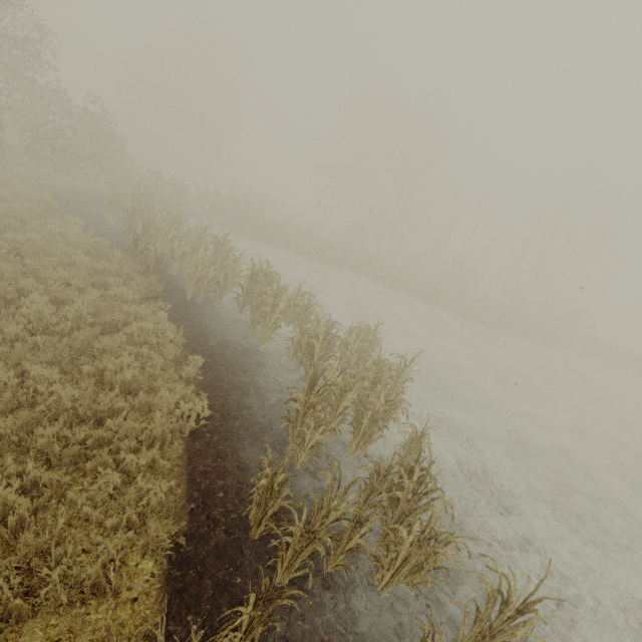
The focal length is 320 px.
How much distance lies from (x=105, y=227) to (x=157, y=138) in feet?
111

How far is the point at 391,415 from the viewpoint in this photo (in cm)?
676

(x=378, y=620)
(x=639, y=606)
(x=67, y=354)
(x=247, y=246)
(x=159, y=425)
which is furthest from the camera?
(x=247, y=246)

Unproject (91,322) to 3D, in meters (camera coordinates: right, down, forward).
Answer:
(-5.32, 0.03, 7.45)

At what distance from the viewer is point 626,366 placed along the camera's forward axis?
28.5 metres

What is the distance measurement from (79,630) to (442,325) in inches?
813

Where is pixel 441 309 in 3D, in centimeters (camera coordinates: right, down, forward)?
(933, -89, 2477)

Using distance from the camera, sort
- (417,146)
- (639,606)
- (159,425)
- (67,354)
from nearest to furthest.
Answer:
(159,425) → (67,354) → (639,606) → (417,146)

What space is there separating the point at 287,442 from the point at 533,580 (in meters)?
5.30

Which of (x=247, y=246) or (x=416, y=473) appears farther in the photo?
(x=247, y=246)

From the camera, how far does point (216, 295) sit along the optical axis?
36.1ft

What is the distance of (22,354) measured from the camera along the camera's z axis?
577 cm

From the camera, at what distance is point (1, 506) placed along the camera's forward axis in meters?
3.87

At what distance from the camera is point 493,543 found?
21.2ft

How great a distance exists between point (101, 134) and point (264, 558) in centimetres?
2574

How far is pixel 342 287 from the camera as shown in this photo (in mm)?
20250

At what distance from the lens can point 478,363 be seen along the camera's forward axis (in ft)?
54.8

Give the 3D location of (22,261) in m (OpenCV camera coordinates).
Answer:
(-8.37, -1.67, 9.00)

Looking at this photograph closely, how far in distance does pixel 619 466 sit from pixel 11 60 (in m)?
31.5

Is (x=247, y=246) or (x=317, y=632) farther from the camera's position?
(x=247, y=246)

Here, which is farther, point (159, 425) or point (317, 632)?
point (159, 425)

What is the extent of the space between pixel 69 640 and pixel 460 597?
5.34 meters
